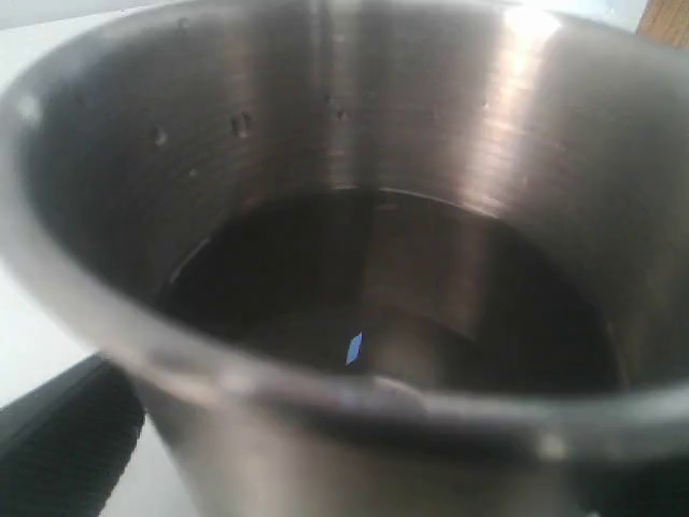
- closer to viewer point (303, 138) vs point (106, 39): point (106, 39)
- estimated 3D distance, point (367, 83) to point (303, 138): 0.6 inches
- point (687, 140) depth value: 2.9 inches
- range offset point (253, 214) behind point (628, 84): 0.9 inches
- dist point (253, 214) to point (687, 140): 2.9 inches
